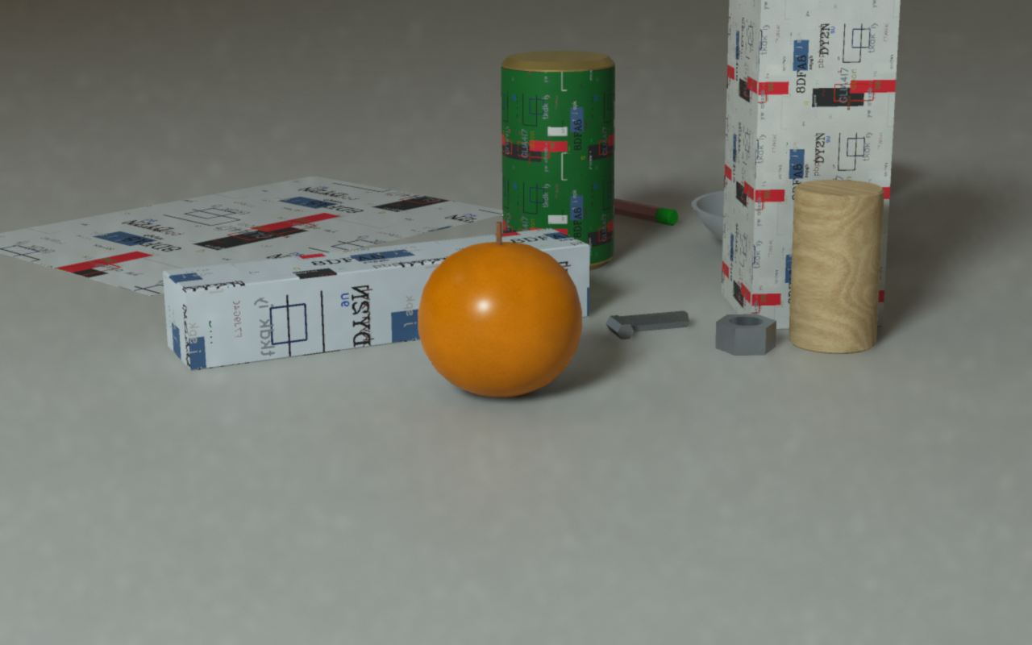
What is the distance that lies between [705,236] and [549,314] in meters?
0.36

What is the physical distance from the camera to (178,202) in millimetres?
1158

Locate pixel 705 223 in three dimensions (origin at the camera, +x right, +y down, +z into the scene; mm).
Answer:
(114, -60, 988)

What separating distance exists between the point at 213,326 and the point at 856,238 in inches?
12.08

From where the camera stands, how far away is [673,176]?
123.9cm

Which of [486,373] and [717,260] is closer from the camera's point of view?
[486,373]

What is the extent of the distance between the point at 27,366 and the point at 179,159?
0.57 m

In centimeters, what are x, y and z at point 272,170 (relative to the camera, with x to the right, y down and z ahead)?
(-19.1, -11.9, 128.0)

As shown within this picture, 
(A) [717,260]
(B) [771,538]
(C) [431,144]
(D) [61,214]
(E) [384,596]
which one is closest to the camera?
(E) [384,596]

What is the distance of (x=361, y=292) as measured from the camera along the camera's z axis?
2.620ft

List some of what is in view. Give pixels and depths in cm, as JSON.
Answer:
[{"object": "nut", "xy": [746, 334], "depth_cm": 78.6}, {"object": "hex key", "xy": [646, 322], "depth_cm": 82.9}]

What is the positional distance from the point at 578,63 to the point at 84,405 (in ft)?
1.15

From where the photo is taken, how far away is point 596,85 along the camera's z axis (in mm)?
924

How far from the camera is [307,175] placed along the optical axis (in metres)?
1.26

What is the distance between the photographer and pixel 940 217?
3.580 feet

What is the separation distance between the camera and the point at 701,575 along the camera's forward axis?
0.55m

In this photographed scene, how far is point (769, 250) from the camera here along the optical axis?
0.82 metres

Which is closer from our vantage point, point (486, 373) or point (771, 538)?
point (771, 538)
